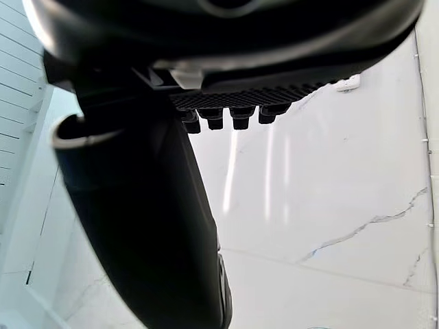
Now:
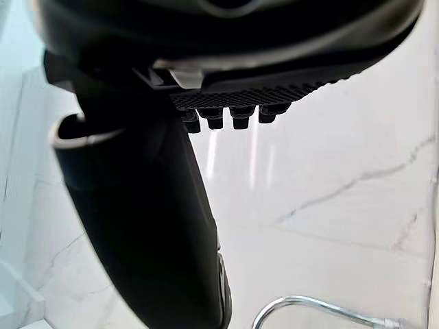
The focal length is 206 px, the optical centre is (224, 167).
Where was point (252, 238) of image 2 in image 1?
[276, 275]
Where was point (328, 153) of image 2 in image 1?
[340, 200]
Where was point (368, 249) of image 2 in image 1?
[380, 286]
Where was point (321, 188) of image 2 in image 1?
[336, 230]
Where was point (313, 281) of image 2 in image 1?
[333, 316]
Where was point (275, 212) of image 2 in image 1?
[296, 250]
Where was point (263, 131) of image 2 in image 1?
[282, 179]
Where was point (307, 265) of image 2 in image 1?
[328, 301]
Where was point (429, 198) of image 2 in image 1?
[428, 241]
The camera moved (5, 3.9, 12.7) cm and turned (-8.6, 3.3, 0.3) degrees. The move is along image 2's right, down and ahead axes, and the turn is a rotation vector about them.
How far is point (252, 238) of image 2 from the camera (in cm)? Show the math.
In image 1: (276, 275)
Lens distortion: small
Corrected for the turn = (276, 275) rotated by (8.6, -3.3, -0.3) degrees = (261, 237)
Parallax in x = 261 − 252 = 9 px, too small to triangulate
Depth by eye ≈ 59.7 cm
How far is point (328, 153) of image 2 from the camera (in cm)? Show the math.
In image 1: (340, 200)
Lens distortion: small
Corrected for the turn = (340, 200) rotated by (8.6, -3.3, -0.3) degrees = (324, 168)
Parallax in y = 168 − 153 = 15 px
Pixels from centre = 168 − 167 = 1 px
Depth = (focal length × move down − pixels from centre × move ahead) ÷ parallax = (206 × 3.9 − 1 × 12.7) ÷ 15 = (803.4 − 12.7) ÷ 15 = 790.7 ÷ 15 = 52.7 cm
